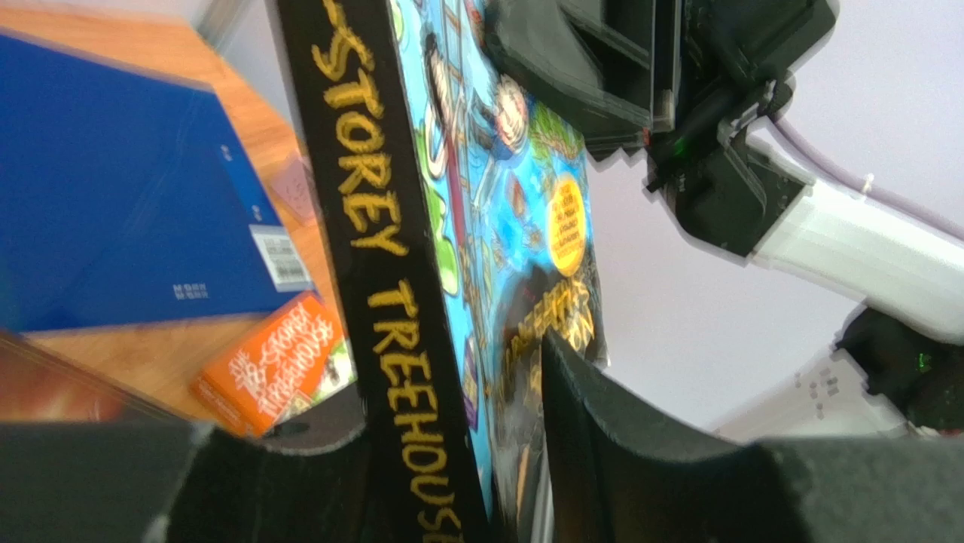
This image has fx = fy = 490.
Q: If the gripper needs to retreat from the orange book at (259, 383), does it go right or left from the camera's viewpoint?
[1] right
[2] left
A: 1
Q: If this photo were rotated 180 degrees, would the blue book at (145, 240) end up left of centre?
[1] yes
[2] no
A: 2
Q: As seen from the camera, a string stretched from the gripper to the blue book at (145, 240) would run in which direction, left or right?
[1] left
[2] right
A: 1
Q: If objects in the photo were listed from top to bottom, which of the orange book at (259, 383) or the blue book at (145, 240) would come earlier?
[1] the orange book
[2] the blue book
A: 2
